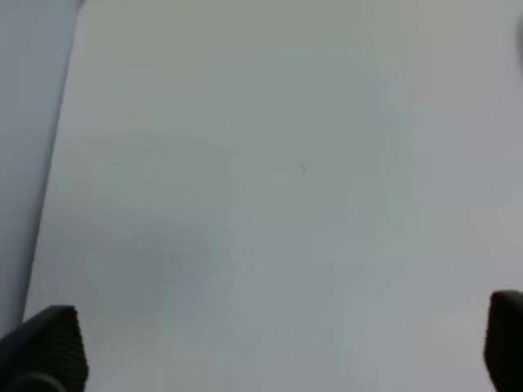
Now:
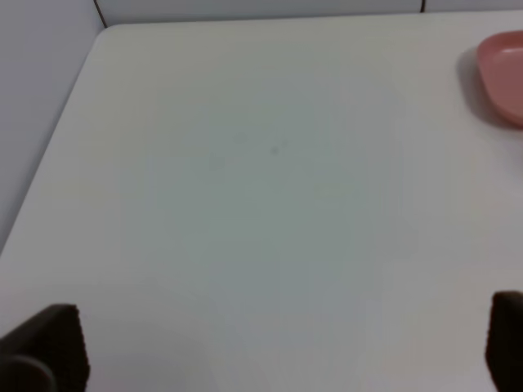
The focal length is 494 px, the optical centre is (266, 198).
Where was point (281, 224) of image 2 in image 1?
[318, 278]
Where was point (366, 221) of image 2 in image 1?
[416, 272]
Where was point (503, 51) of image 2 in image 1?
out of view
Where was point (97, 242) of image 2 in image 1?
[116, 308]
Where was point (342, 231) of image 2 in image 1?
[389, 287]
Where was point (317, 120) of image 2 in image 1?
[351, 129]
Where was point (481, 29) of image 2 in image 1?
out of view
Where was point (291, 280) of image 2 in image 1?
[334, 355]
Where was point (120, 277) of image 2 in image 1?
[146, 353]
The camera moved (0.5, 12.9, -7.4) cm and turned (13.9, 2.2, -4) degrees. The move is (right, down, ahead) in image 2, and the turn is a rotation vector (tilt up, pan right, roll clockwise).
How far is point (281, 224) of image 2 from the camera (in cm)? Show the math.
Match in image 1: (318, 278)
Lens distortion: small
Without the rotation = (318, 278) rotated by (-13.9, -2.2, 4) degrees = (291, 411)
Shift in y = 411 - 224 = 187 px
Pixels from centre = 411 - 198 = 213 px
Depth = (focal length · move down - pixels from centre · move ahead) / shift = (494 · 12.9 - 213 · (-7.4)) / 187 = (6372.6 - (-1576.2)) / 187 = 7948.8 / 187 = 42.5 cm
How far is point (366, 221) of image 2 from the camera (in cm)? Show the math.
Match in image 1: (416, 272)
Lens distortion: small
Without the rotation = (416, 272) rotated by (-13.9, -2.2, 4) degrees = (395, 411)
Shift in y = 411 - 221 = 190 px
Pixels from centre = 411 - 198 = 213 px
Depth = (focal length · move down - pixels from centre · move ahead) / shift = (494 · 12.9 - 213 · (-7.4)) / 190 = (6372.6 - (-1576.2)) / 190 = 7948.8 / 190 = 41.8 cm
